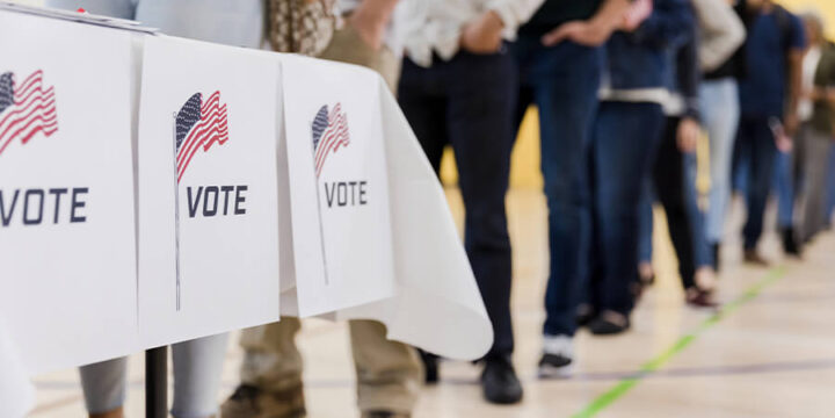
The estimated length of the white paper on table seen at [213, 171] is 0.28 m.
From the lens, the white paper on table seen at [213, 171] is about 1.14 m away.
